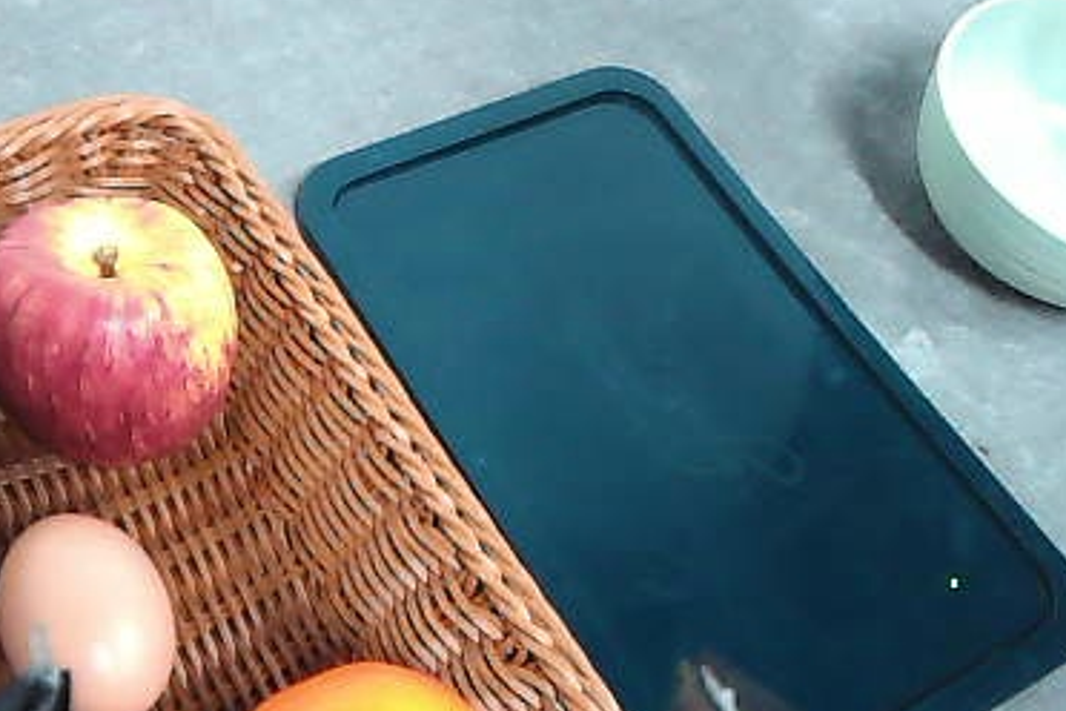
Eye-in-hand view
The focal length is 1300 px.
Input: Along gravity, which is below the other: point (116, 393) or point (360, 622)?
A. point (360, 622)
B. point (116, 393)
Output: A.
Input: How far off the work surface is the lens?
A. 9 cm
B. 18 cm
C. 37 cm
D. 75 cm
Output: C.
